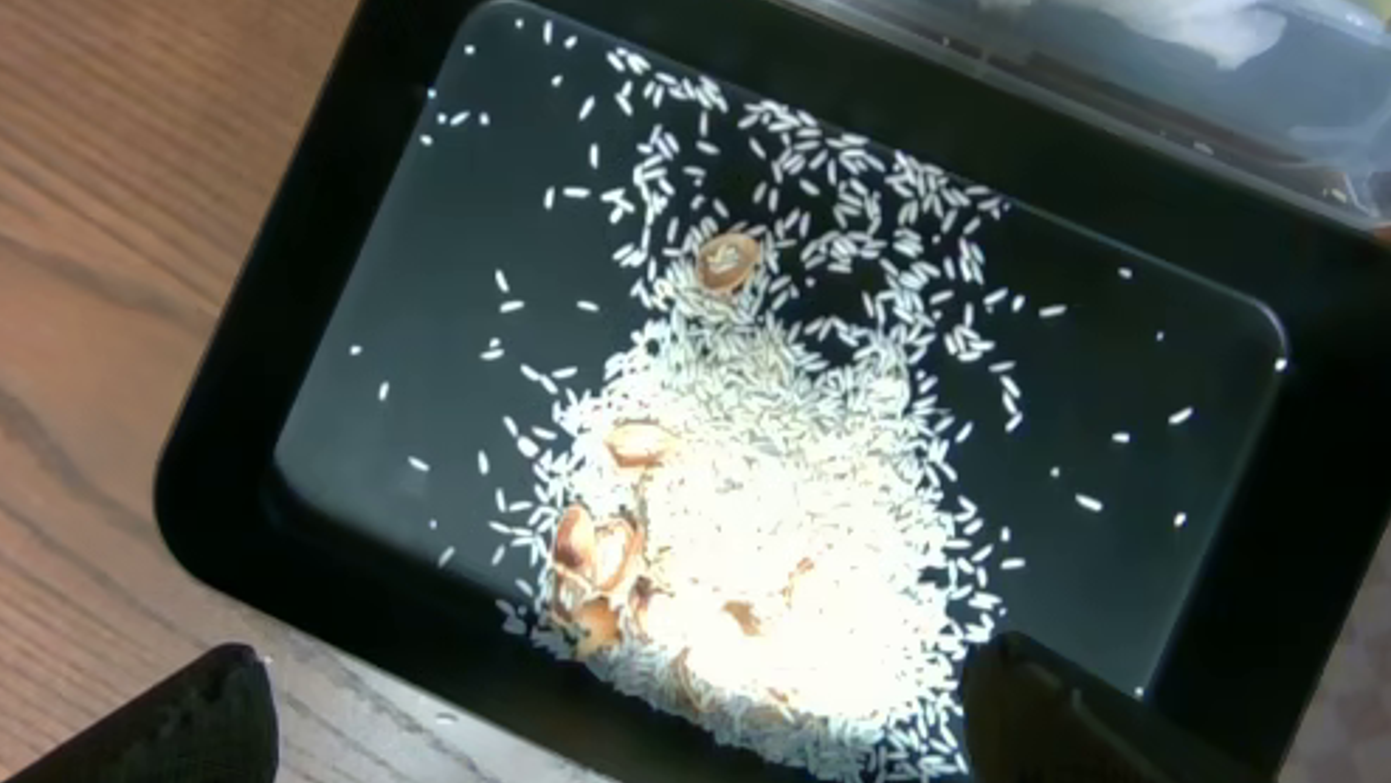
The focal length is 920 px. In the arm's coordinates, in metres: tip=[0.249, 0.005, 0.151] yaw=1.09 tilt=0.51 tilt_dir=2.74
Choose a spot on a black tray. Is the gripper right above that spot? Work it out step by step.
Black tray: pixel (299, 514)
Spot straight below the gripper: (631, 520)
Error right in the image: about -0.096 m
Error up in the image: about 0.000 m
Image right, in the arm's axes = (cos(yaw), sin(yaw)) = (cos(1.09), sin(1.09)) = (0.462, 0.887)
Image up, in the arm's axes = (-sin(yaw), cos(yaw)) = (-0.887, 0.462)
Move = error right * image right + error up * image up = -0.096 * (0.462, 0.887) + 0.000 * (-0.887, 0.462) = (-0.044, -0.085) m
New position = tip + move = (0.249, 0.005) + (-0.044, -0.085) = (0.205, -0.080) m
Distance to move = sqrt((-0.044)^2 + (-0.085)^2) = 0.096 m
Lined up (within 0.02 m)? 0.096 >= 0.02, so no
